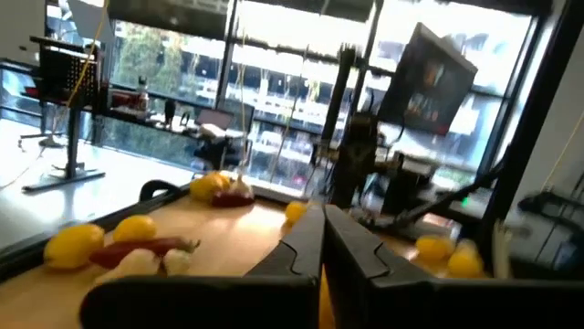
Checking alignment with the lemon at (137, 228): does the arm go left or right? Tell me briefly.

My answer: left.

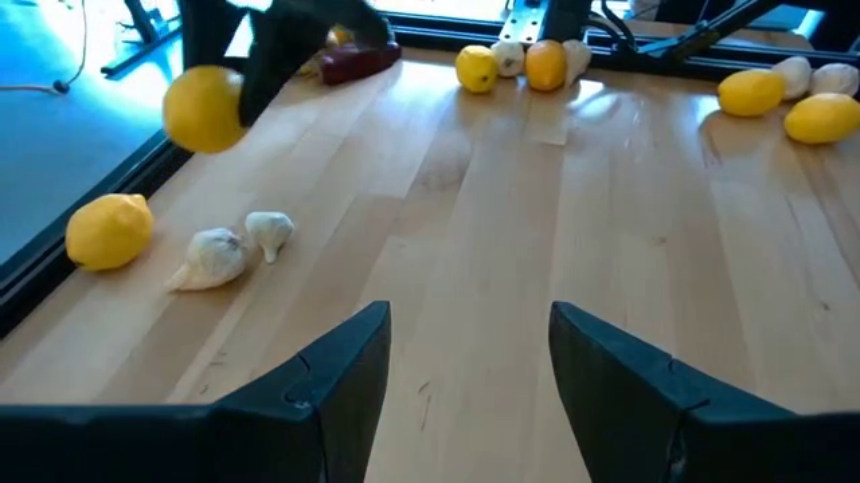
Checking alignment with the lemon at (109, 228): does the arm go left or right? Tell me briefly.

My answer: left.

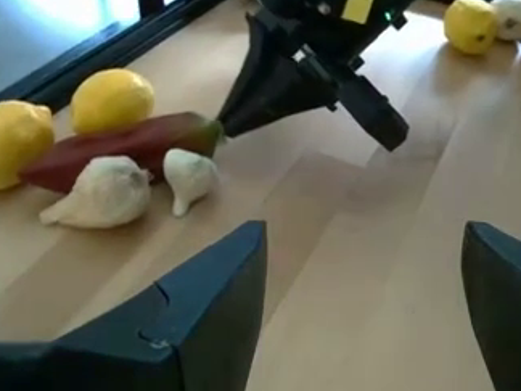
Checking alignment with the lemon at (4, 134): does the arm go left or right? Tell me briefly.

My answer: left.

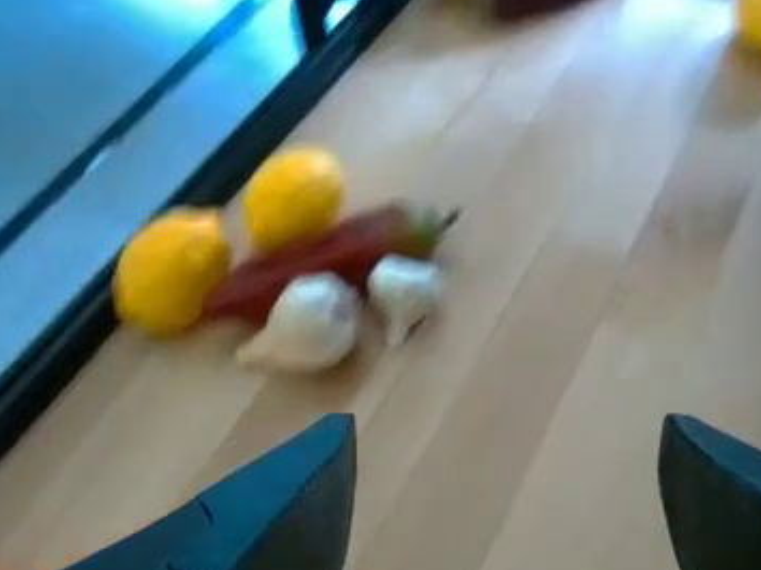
Checking alignment with the pepper at (403, 229): does the arm go left or right? Tell me briefly.

My answer: left.

